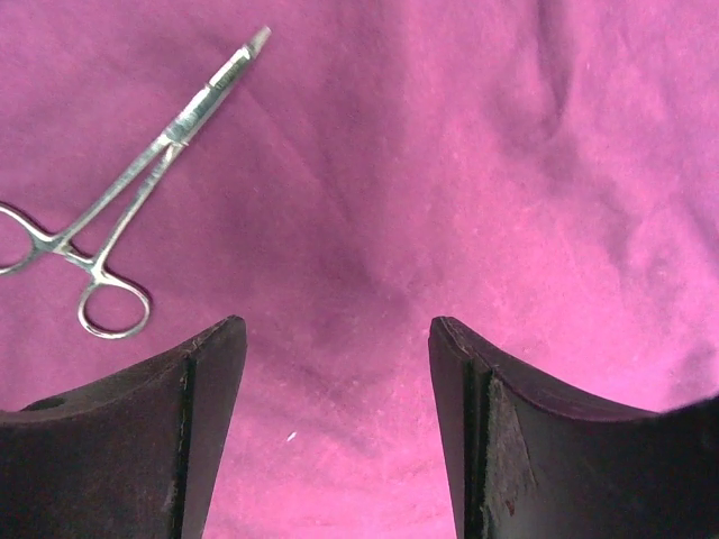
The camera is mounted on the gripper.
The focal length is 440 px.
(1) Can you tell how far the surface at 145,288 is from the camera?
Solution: About 6 in.
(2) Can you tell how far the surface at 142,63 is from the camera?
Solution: About 5 in.
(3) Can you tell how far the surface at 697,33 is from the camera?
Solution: About 5 in.
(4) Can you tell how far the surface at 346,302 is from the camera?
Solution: About 7 in.
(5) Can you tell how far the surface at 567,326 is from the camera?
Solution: About 7 in.
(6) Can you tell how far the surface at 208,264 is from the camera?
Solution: About 6 in.
